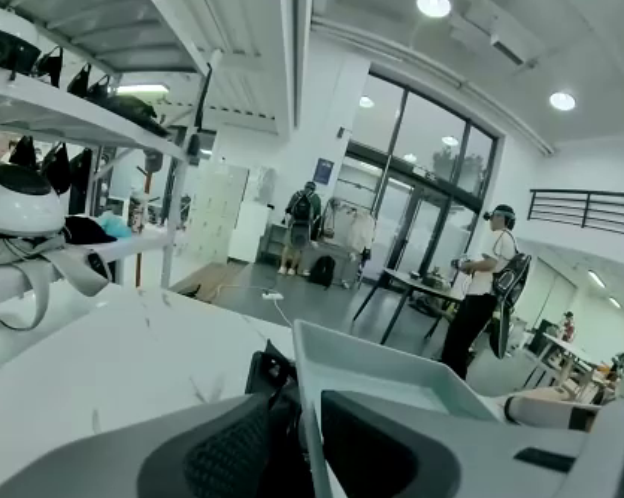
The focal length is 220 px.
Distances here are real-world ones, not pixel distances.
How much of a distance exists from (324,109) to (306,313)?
3454 millimetres

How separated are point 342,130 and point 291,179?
49.82 inches

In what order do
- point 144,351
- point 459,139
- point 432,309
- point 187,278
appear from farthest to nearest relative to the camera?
point 459,139 → point 432,309 → point 187,278 → point 144,351

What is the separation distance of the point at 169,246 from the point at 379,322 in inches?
98.68

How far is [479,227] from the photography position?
14.734 ft

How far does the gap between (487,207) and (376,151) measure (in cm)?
275.7

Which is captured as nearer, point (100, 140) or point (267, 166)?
point (100, 140)

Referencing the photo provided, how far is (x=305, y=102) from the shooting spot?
368.6 cm

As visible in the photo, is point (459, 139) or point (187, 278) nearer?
point (187, 278)

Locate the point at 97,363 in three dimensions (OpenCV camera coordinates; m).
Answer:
(-0.265, 0.133, 0.185)

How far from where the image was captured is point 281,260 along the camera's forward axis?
3545 millimetres

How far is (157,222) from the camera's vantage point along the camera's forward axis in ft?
11.576

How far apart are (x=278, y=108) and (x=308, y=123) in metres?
1.226

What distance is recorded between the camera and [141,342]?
0.257 metres

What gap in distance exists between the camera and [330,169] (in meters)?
3.902

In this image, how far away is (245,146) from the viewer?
3.653m

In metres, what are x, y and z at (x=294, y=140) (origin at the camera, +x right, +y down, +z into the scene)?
(-0.266, -1.855, 3.754)

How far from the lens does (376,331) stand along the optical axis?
7.993 ft

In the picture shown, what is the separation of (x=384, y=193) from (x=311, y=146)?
5.312 ft

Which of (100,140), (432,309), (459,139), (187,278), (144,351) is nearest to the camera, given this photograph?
(144,351)

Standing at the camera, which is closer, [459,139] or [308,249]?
[308,249]

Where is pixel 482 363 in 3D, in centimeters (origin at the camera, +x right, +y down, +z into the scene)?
(227.6, 138.6, 236.0)

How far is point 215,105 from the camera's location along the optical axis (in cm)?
329.0
